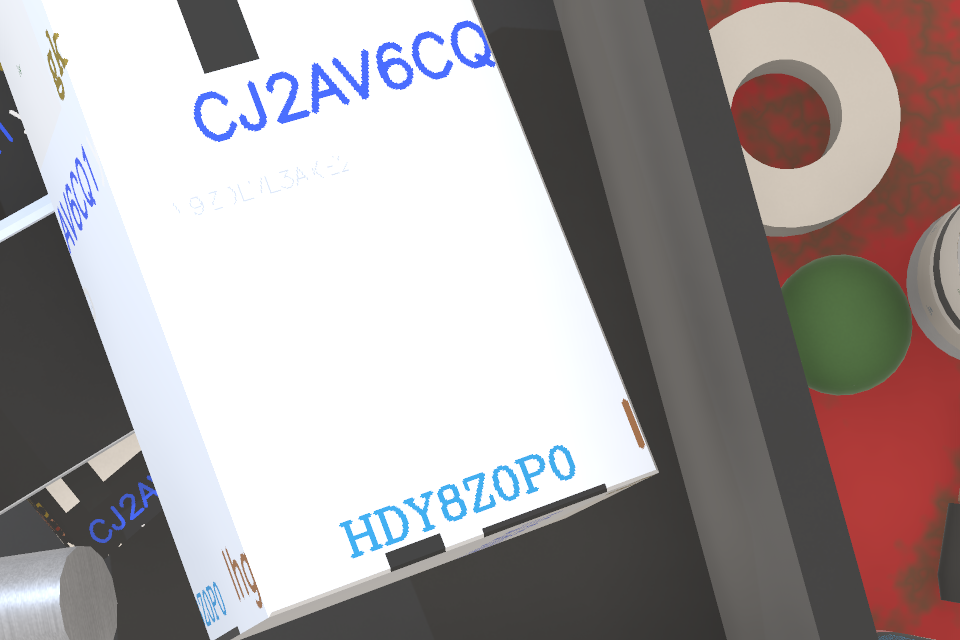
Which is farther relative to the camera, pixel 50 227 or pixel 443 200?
pixel 50 227

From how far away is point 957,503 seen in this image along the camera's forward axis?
2.096ft

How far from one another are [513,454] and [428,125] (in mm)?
78

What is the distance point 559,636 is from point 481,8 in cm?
18.5

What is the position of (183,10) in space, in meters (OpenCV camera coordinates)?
(-0.066, -0.069, 0.491)

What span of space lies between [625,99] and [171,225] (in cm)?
12.9

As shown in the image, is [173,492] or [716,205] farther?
[173,492]

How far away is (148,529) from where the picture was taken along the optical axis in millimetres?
631

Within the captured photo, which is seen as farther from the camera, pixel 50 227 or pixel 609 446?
pixel 50 227

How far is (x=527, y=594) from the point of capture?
63.1 cm

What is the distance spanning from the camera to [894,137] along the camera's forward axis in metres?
0.63

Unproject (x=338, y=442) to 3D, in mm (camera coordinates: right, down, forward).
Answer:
(-31, 27, 478)

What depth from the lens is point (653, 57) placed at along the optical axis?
486mm

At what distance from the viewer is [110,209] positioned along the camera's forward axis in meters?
0.48

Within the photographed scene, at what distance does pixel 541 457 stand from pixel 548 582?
0.15 m

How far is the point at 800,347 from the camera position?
61.0 centimetres

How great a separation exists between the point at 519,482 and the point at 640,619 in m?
0.16

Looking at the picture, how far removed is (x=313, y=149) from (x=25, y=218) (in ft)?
0.29

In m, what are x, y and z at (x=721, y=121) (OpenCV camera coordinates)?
(0.052, -0.043, 0.476)

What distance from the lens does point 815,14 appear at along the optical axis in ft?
2.08

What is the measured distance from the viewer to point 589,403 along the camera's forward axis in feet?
1.63
